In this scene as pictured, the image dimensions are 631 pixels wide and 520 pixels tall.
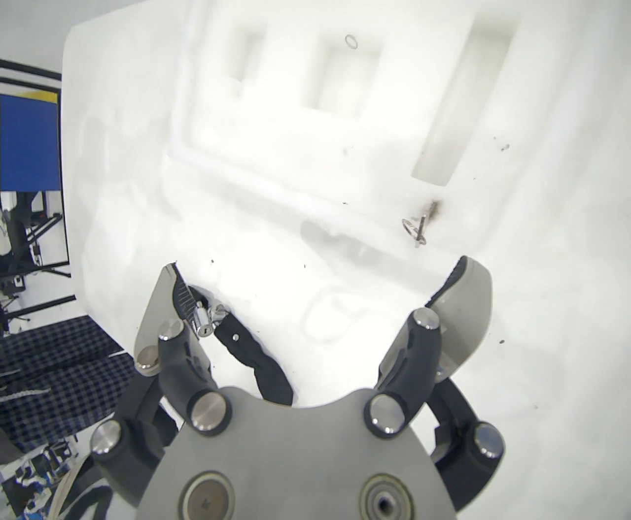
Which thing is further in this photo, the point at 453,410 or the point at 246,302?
the point at 246,302

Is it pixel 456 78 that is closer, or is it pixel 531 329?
pixel 456 78

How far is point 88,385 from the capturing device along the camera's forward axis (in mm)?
632

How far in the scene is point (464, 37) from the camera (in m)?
0.13

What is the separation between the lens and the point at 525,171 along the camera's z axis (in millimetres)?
125

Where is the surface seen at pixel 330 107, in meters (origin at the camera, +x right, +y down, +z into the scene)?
(0.018, -0.107, 0.171)

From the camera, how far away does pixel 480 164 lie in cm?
13.7

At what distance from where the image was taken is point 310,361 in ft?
0.87

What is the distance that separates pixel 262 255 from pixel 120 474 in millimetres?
220

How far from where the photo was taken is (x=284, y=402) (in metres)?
0.27

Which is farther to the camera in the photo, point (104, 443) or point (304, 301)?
point (304, 301)

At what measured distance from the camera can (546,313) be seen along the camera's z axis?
0.16m

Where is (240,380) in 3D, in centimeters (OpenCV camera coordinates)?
(-9.1, 18.2, 32.6)

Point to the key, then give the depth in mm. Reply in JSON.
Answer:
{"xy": [418, 230], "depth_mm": 152}

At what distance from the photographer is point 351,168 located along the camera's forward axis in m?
0.17

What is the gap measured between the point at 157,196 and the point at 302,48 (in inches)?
10.96

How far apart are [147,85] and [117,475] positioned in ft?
1.36

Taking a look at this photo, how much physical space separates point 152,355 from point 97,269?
1.784 feet

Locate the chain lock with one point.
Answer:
(261, 364)
